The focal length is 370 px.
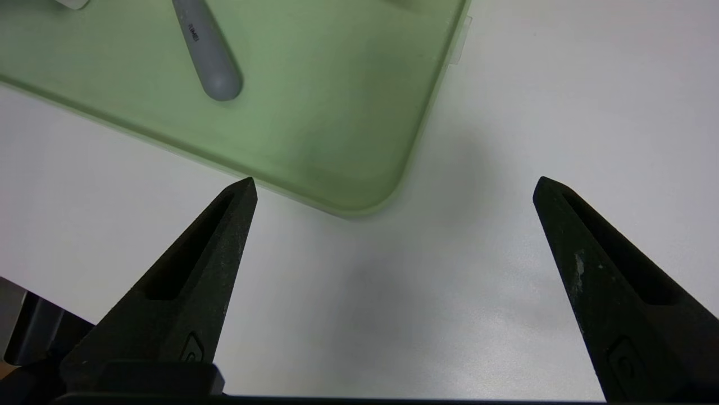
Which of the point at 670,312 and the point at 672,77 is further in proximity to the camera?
the point at 672,77

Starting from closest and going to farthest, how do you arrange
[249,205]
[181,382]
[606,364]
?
[181,382], [606,364], [249,205]

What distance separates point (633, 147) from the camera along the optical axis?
20.2 cm

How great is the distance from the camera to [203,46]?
22.8 cm

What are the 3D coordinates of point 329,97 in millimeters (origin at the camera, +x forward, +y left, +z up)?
(234, 21, 69)

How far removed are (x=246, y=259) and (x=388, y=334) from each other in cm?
10.5

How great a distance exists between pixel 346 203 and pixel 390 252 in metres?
0.041

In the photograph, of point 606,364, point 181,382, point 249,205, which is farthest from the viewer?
point 249,205

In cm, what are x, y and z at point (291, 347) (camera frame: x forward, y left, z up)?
(23.5, 4.6, -9.2)

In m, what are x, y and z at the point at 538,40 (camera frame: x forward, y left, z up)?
(0.213, -0.104, 0.097)

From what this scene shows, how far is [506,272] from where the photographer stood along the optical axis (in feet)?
0.695

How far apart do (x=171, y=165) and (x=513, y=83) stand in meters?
0.232

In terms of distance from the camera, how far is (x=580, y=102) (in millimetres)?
208

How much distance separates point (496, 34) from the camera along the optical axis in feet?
0.715

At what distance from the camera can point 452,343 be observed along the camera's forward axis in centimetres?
21.6

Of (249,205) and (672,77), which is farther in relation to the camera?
(672,77)

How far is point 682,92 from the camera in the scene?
7.81 inches

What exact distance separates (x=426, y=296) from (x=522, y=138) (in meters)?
0.109

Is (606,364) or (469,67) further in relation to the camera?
(469,67)

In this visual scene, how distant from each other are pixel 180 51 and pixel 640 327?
0.293 m

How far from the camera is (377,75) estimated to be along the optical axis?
0.750ft

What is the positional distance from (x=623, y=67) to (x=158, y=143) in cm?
29.8

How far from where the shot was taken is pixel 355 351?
227 mm
